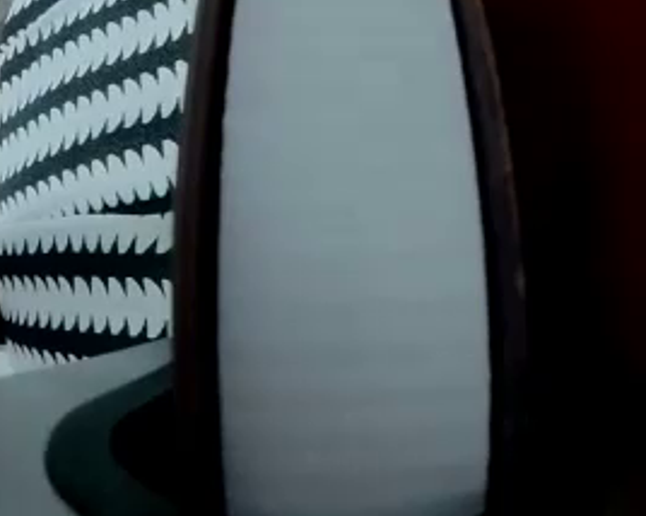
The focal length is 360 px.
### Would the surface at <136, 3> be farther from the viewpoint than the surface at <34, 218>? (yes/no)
no

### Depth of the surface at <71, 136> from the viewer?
roughly 10.8in

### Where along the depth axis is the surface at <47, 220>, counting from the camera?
roughly 11.4in

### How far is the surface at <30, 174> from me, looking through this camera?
roughly 11.4in

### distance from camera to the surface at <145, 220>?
roughly 10.7in

